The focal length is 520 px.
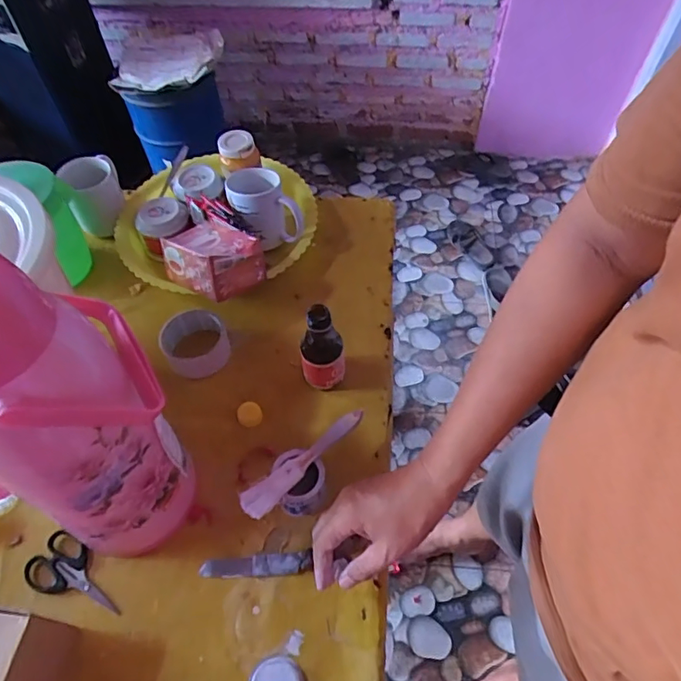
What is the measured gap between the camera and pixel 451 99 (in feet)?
6.164

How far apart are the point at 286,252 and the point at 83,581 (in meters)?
0.503

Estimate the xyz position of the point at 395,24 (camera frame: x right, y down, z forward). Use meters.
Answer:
(0.189, -1.083, 1.768)

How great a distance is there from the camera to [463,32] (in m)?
1.711

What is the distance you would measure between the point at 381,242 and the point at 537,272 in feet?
1.436

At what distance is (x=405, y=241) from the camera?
1817 millimetres

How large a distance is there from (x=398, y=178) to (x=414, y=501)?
1769 mm

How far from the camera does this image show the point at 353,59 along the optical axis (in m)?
1.889

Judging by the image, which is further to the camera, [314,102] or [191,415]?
[314,102]

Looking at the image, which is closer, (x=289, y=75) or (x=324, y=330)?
(x=324, y=330)

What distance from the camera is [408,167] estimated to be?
2050mm

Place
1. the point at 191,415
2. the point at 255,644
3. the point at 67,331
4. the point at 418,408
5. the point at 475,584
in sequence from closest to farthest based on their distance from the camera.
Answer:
1. the point at 67,331
2. the point at 255,644
3. the point at 191,415
4. the point at 475,584
5. the point at 418,408

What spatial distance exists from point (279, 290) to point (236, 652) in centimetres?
45.3

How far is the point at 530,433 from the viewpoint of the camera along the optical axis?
1.837 feet

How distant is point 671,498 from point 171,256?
0.621 metres

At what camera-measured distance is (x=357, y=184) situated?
195.8 centimetres

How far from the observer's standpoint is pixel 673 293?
25.7cm

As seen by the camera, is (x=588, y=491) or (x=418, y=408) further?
(x=418, y=408)

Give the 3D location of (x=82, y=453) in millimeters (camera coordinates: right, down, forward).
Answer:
(-197, 86, 394)

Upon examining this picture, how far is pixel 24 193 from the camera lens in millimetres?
508

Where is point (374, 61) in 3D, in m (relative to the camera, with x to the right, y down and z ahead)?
(0.126, -1.021, 1.888)

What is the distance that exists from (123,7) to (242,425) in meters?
1.996

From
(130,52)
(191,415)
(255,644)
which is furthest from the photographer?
(130,52)
